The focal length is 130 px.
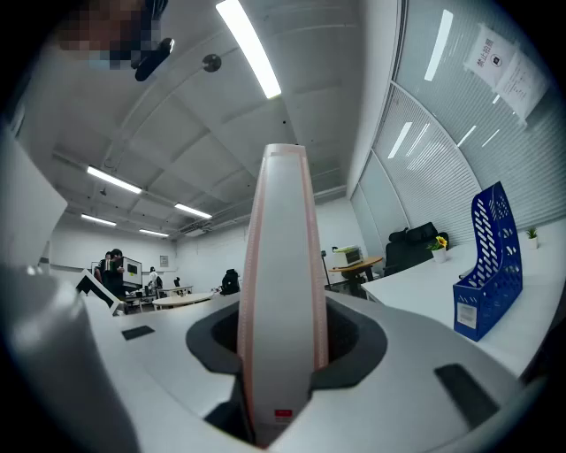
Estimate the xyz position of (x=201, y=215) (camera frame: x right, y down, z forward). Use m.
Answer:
(-2.254, -0.257, 3.161)

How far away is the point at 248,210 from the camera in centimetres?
426.2

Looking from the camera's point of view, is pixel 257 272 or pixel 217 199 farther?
pixel 217 199

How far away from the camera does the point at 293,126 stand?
2.30 meters

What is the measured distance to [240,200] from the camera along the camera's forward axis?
14.102ft

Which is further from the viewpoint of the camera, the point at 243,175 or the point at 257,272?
the point at 243,175

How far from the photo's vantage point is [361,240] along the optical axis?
3252 millimetres

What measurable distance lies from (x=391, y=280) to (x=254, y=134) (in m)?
3.09

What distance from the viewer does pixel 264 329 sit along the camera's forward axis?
61 millimetres

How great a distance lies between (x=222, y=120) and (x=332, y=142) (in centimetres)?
241.0

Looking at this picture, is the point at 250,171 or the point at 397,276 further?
the point at 250,171

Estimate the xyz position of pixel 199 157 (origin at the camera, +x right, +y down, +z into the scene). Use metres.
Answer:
(-1.985, -1.526, 2.531)

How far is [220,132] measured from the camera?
7.056 feet

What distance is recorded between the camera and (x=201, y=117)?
5.783ft

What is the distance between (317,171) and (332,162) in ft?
1.59

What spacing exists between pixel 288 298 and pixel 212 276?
200.71 inches

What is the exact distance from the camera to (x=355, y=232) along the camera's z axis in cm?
333.9

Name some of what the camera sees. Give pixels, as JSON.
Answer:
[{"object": "blue file holder", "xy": [487, 264]}]
